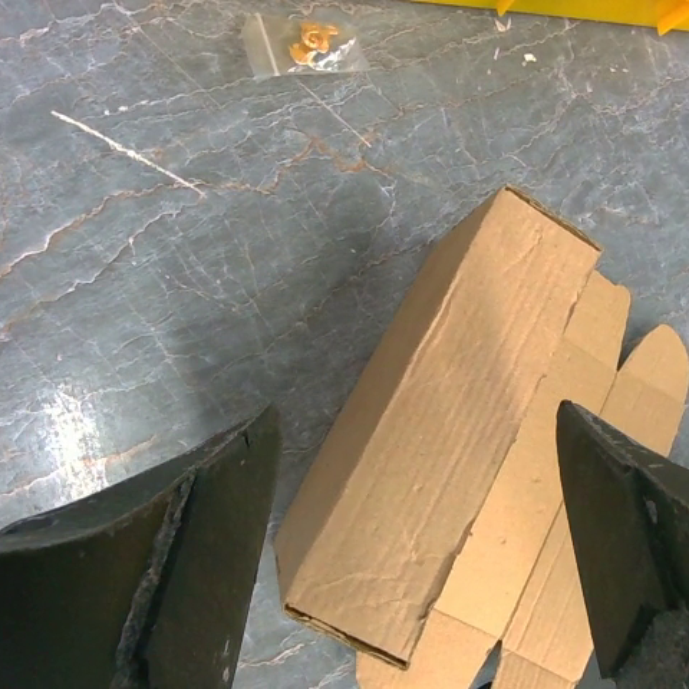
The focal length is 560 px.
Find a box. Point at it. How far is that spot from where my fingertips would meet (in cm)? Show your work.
Where the fingertips would meet: pixel (416, 419), depth: about 14.9 cm
Box: pixel (373, 534), depth: about 19.8 cm
Forward = object depth - fingertip depth = 19.8 - 14.9 = 4.9 cm
Right of the fingertips: about -1.6 cm
Down from the fingertips: about 4.7 cm
Distance = sqrt(forward^2 + right^2 + down^2) = sqrt(4.9^2 + (-1.6)^2 + 4.7^2) = 7.0 cm
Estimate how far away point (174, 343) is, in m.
0.258
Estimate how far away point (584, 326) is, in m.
0.342
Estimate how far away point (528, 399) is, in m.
0.220
